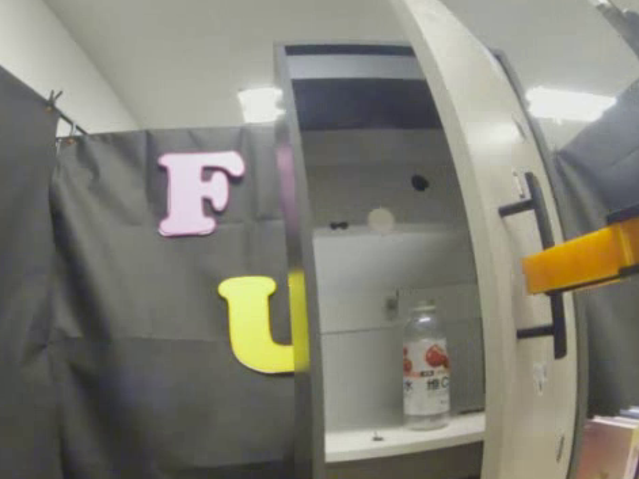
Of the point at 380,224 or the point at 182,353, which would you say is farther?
the point at 182,353

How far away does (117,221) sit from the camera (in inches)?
50.22

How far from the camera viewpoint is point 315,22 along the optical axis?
8.082 feet

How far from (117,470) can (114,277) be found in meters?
0.647

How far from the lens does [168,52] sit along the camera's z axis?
99.83 inches

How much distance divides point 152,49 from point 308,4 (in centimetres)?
107.8

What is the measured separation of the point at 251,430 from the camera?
3.450ft

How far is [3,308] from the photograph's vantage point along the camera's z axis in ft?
2.877

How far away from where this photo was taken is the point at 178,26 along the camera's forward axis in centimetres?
232.9

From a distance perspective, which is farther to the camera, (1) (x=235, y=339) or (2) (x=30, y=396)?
(1) (x=235, y=339)

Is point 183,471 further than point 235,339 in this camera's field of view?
No

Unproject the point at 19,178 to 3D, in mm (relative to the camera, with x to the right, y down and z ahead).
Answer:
(-876, -229, 1057)

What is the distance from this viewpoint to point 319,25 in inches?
98.28

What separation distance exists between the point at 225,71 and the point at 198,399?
259.4 cm

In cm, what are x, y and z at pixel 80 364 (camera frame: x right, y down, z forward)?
(-64.7, 39.5, 101.8)

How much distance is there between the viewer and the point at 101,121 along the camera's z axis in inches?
96.23

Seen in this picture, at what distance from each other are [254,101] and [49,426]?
2.706 meters
